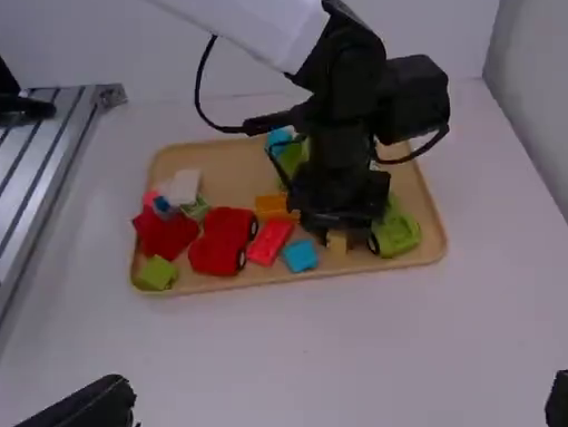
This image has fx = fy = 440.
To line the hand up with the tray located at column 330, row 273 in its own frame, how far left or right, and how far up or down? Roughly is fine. left: 1 inch / down: 7 inches
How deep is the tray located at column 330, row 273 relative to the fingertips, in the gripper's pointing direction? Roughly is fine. about 14 inches
